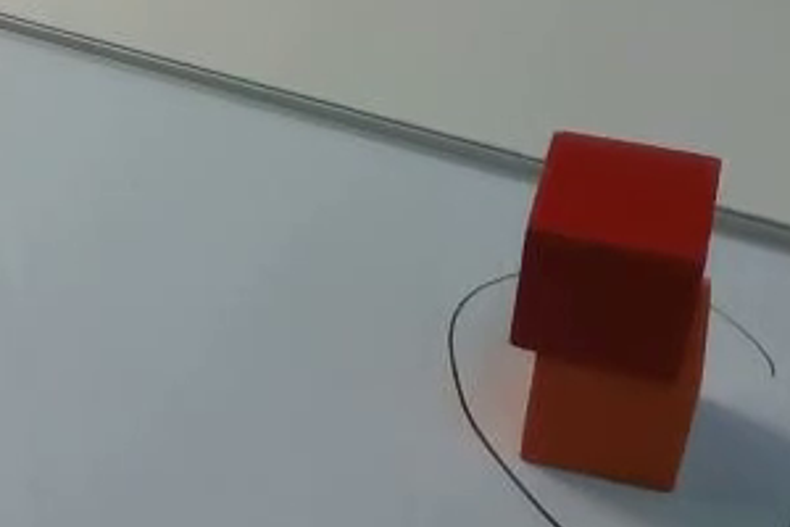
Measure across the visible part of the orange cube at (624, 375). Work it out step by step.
Actual size ≈ 4.7 cm
Edge pixels: (539, 358), (699, 390)
Apparent size = √((699 - 539)² + (390 - 358)²) = 163 px
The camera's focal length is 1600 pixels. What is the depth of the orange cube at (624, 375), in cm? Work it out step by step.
Distance = focal length · actual size / apparent size = 1600 · 4.7 / 163 = 46.1 cm
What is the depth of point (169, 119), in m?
0.68
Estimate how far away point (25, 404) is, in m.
0.56
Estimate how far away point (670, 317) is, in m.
0.46
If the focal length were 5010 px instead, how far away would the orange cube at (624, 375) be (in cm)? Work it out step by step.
Distance = focal length · actual size / apparent size = 5010 · 4.7 / 163 = 144.5 cm
